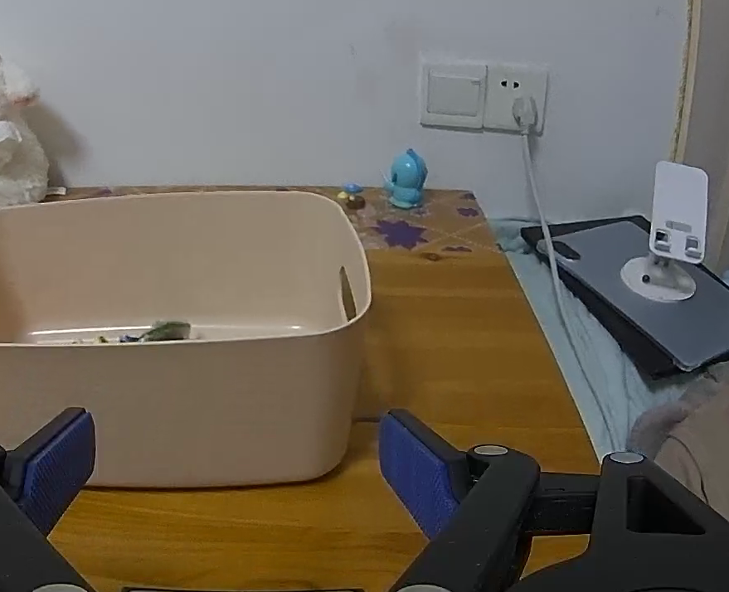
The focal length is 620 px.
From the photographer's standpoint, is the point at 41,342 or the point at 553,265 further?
the point at 553,265

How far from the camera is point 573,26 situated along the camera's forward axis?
740 millimetres

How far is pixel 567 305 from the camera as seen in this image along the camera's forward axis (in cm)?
69.0

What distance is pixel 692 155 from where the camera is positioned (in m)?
0.81

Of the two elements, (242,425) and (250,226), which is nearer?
(242,425)

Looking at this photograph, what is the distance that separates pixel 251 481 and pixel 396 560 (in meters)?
0.10

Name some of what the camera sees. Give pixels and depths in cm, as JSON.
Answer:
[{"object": "beige plastic basket", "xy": [126, 400], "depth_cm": 29.6}]

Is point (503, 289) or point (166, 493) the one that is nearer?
point (166, 493)

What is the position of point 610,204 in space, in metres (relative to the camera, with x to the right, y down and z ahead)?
(0.372, -0.131, 0.868)

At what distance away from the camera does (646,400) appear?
1.956 ft

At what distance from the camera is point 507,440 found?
1.349 feet

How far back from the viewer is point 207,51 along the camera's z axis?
734mm

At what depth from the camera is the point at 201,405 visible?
0.30 metres

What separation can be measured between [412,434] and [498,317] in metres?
0.44

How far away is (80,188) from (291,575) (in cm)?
68.7

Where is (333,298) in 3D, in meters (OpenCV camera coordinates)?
(-0.023, 0.002, 0.458)

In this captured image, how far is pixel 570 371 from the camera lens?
24.20 inches

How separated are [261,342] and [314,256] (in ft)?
0.62
